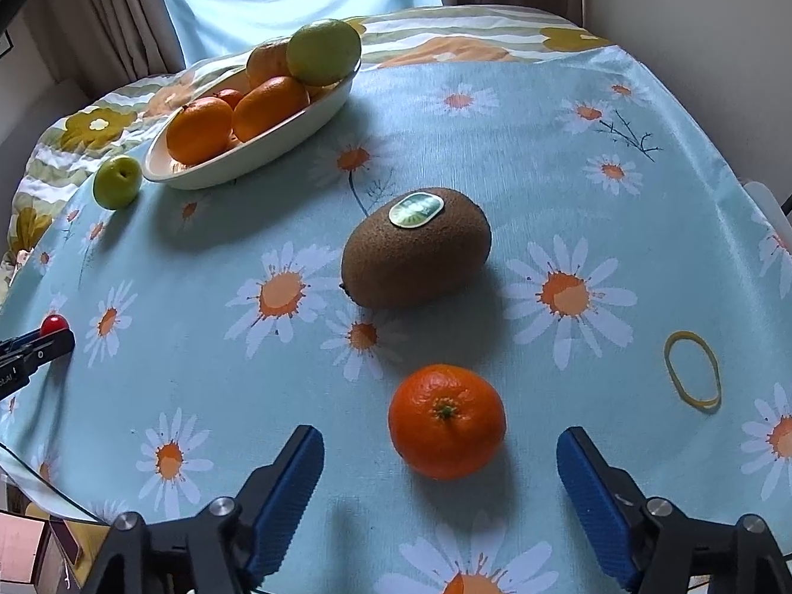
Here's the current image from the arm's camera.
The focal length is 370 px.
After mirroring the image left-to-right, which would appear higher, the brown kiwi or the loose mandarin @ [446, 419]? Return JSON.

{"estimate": "the brown kiwi"}

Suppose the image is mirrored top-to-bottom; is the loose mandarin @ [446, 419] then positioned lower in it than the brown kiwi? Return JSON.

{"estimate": "no"}

